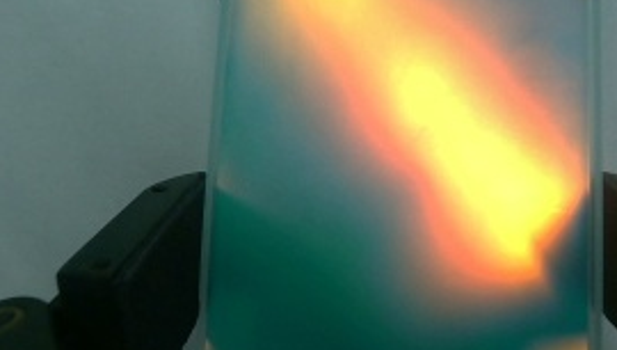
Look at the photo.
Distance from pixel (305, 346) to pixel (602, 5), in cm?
The straight-line distance between pixel (602, 5) and pixel (305, 346) is 10.1 centimetres.

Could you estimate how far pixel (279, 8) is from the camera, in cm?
The camera's distance to pixel (279, 8) comes out to 9.0 centimetres.

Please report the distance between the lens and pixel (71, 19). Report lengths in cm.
The range from the camera to pixel (71, 19) is 12.1 centimetres.

